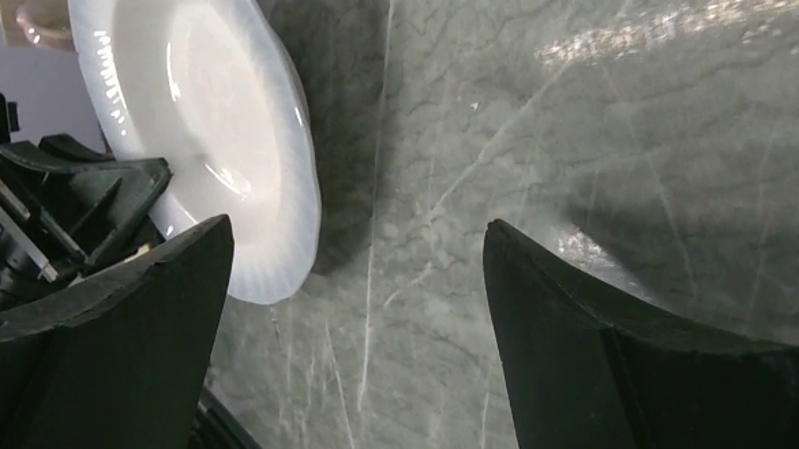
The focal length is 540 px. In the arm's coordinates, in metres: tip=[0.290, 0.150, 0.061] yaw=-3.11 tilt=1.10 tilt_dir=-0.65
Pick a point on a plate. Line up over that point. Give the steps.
Plate: pixel (191, 79)
Spot straight below the gripper: (486, 199)
Offset right in the picture: about -0.195 m
Offset up in the picture: about 0.022 m
Picture right, in the arm's axes = (cos(yaw), sin(yaw)) = (cos(-3.11), sin(-3.11)) = (-1.000, -0.032)
Picture up, in the arm's axes = (-sin(yaw), cos(yaw)) = (0.032, -1.000)
Move = offset right * picture right + offset up * picture up = -0.195 * (-1.000, -0.032) + 0.022 * (0.032, -1.000) = (0.196, -0.016) m
Goal = tip + move = (0.290, 0.150) + (0.196, -0.016) = (0.486, 0.134) m
Length of the move = sqrt(0.196^2 + (-0.016)^2) = 0.197 m
Lined up before the move (within 0.02 m)? 0.197 >= 0.02, so no
